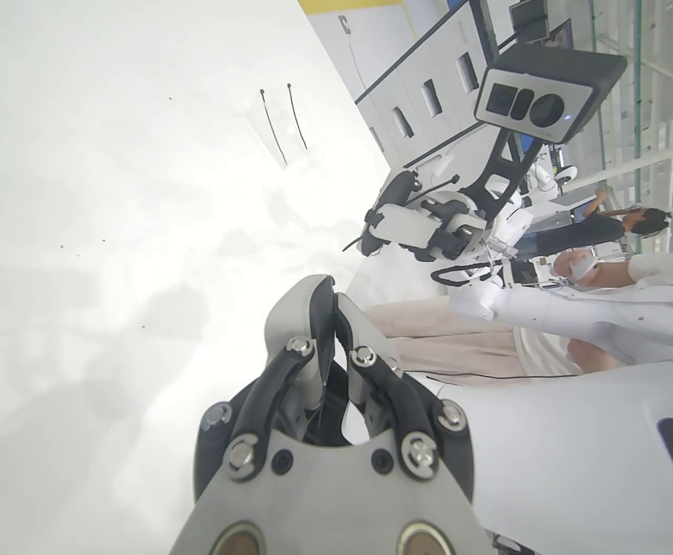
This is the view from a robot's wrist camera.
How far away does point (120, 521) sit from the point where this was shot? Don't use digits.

one hundred ninety-nine millimetres

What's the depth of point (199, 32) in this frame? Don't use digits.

three hundred twenty-one millimetres

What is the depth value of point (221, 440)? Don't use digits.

sixty-eight millimetres

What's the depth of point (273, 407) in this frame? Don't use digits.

seventy-three millimetres

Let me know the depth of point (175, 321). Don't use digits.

two hundred fifty-five millimetres

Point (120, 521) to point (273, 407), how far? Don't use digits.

two hundred sixty-nine millimetres

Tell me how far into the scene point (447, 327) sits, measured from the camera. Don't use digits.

eight hundred fifty-one millimetres

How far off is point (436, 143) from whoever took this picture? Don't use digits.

one thousand two millimetres

